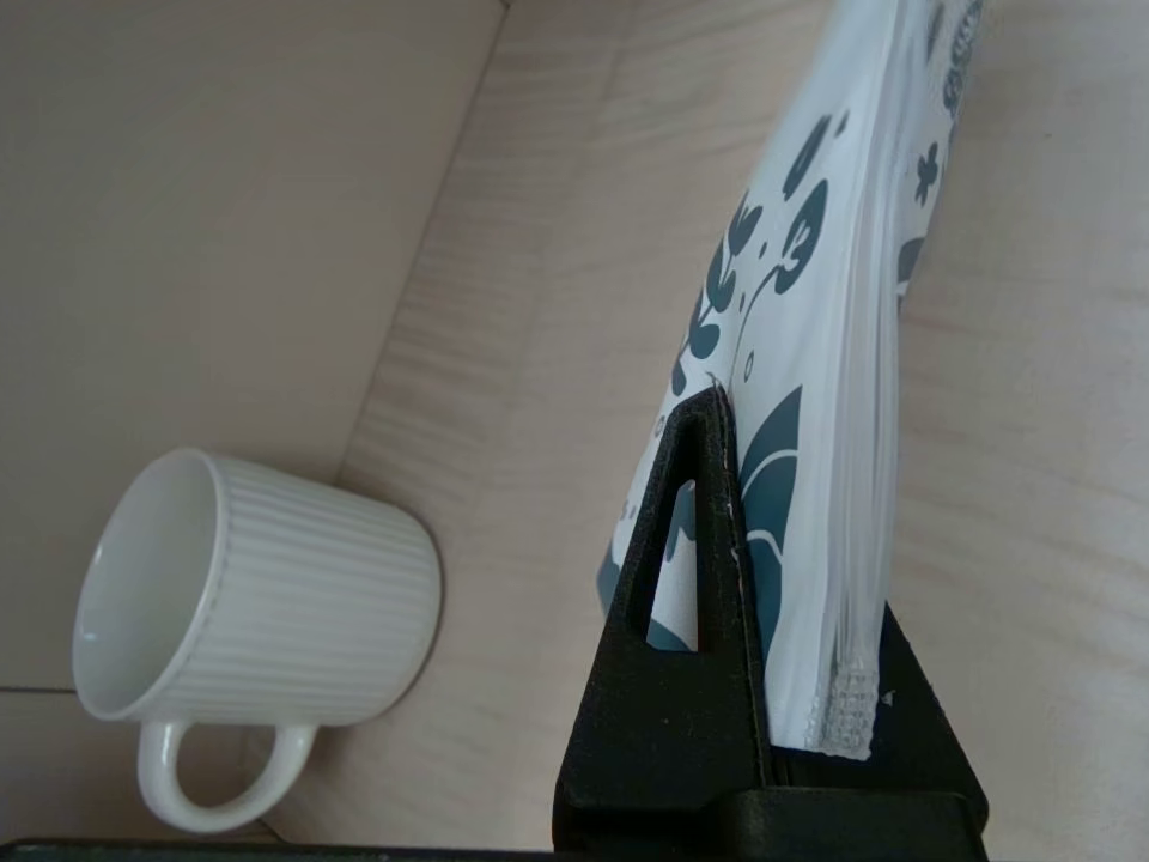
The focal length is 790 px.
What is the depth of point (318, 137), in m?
0.371
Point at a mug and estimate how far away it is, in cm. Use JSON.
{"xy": [262, 582], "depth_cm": 25.1}
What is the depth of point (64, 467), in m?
0.309
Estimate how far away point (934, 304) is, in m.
0.240
